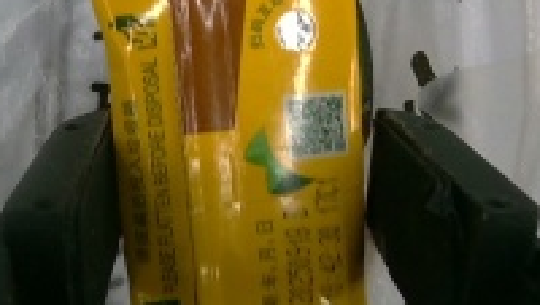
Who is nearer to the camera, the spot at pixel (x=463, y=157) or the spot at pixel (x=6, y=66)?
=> the spot at pixel (x=463, y=157)
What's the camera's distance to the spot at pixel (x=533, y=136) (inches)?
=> 6.5 inches
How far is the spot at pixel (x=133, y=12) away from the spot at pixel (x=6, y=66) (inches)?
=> 4.9 inches
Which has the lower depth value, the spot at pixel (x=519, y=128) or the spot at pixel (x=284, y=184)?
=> the spot at pixel (x=284, y=184)
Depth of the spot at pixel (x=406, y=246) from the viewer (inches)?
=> 3.5 inches
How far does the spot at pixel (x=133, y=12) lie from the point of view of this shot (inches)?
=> 2.8 inches
